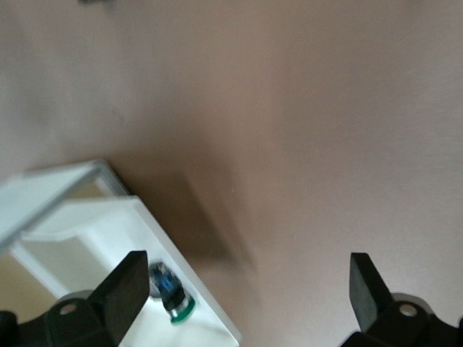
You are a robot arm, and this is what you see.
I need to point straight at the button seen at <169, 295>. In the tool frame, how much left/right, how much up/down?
4.6 inches left / 6.0 inches down

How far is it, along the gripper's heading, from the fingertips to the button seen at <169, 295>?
9.8 inches

